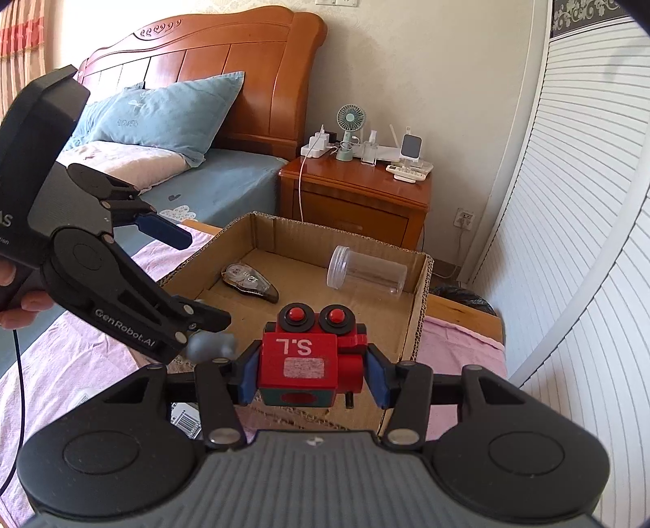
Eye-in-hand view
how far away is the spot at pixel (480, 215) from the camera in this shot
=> About 1142 millimeters.
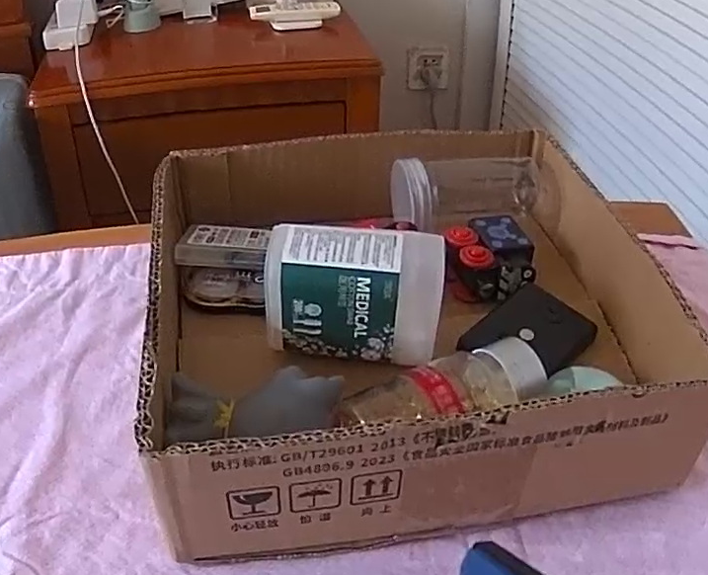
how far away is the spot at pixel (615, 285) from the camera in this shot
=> About 395 millimeters.
